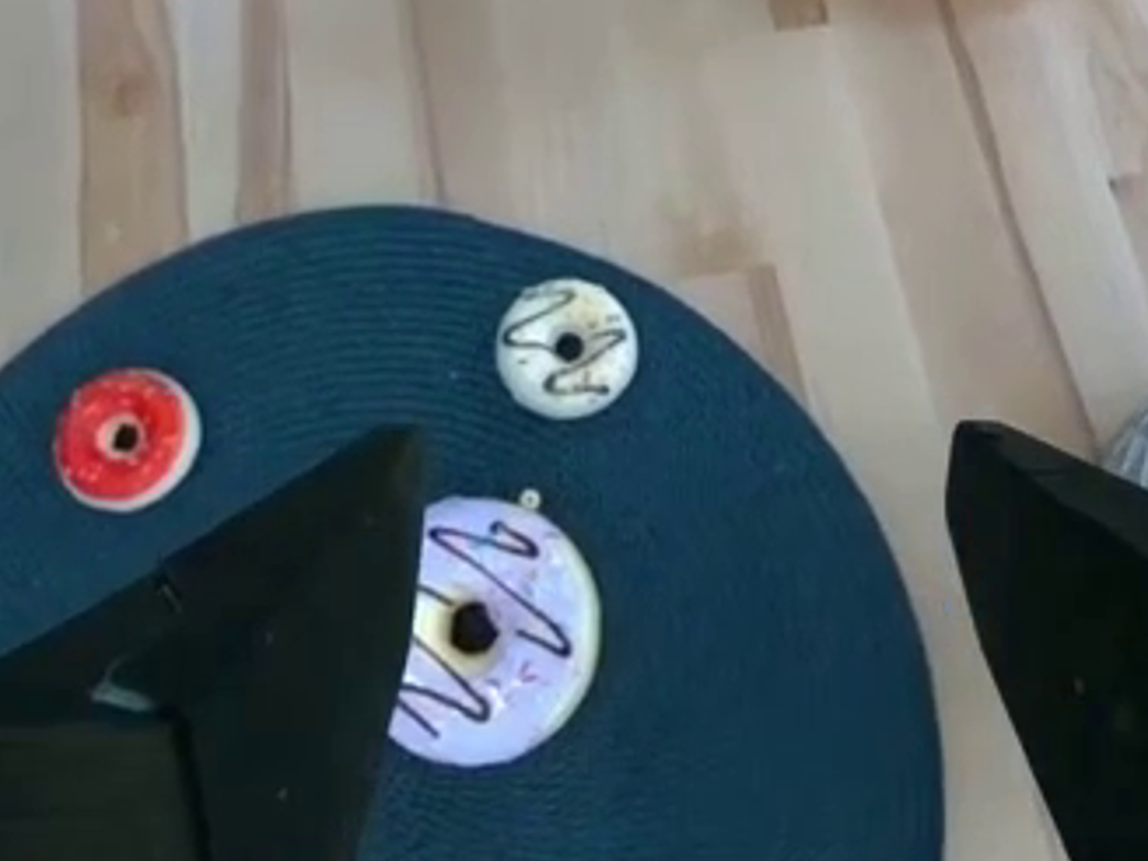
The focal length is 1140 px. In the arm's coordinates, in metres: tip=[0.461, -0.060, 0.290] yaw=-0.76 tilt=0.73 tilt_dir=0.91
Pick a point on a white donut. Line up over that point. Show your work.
White donut: at (565, 327)
Spot straight below the gripper: (708, 657)
Error right in the image ≈ -0.048 m
Error up in the image ≈ 0.110 m
Image right, in the arm's axes = (cos(yaw), sin(yaw)) = (cos(-0.76), sin(-0.76)) = (0.725, -0.689)
Image up, in the arm's axes = (-sin(yaw), cos(yaw)) = (0.689, 0.725)
Move = error right × image right + error up × image up = -0.048 × (0.725, -0.689) + 0.110 × (0.689, 0.725) = (0.041, 0.113) m
Goal = tip + move = (0.461, -0.060) + (0.041, 0.113) = (0.502, 0.053) m
Length of the move = √(0.041² + 0.113²) = 0.120 m
Lined up before the move (within 0.02 m)? 0.120 ≥ 0.02, so no
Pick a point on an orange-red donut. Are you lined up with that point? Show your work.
Orange-red donut: at (131, 432)
Spot straight below the gripper: (708, 657)
Error right in the image ≈ -0.200 m
Error up in the image ≈ 0.073 m
Image right, in the arm's axes = (cos(yaw), sin(yaw)) = (cos(-0.76), sin(-0.76)) = (0.725, -0.689)
Image up, in the arm's axes = (-sin(yaw), cos(yaw)) = (0.689, 0.725)
Move = error right × image right + error up × image up = -0.200 × (0.725, -0.689) + 0.073 × (0.689, 0.725) = (-0.095, 0.191) m
Goal = tip + move = (0.461, -0.060) + (-0.095, 0.191) = (0.366, 0.131) m
Length of the move = √((-0.095)² + 0.191²) = 0.213 m
Lined up (within 0.02 m)? 0.213 ≥ 0.02, so no
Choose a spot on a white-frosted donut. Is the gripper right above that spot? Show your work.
White-frosted donut: at (505, 649)
Spot straight below the gripper: (708, 657)
Error right in the image ≈ -0.064 m
Error up in the image ≈ 0.001 m
Image right, in the arm's axes = (cos(yaw), sin(yaw)) = (cos(-0.76), sin(-0.76)) = (0.725, -0.689)
Image up, in the arm's axes = (-sin(yaw), cos(yaw)) = (0.689, 0.725)
Move = error right × image right + error up × image up = -0.064 × (0.725, -0.689) + 0.001 × (0.689, 0.725) = (-0.046, 0.045) m
Goal = tip + move = (0.461, -0.060) + (-0.046, 0.045) = (0.415, -0.015) m
Length of the move = √((-0.046)² + 0.045²) = 0.064 m
Lined up (within 0.02 m)? 0.064 ≥ 0.02, so no
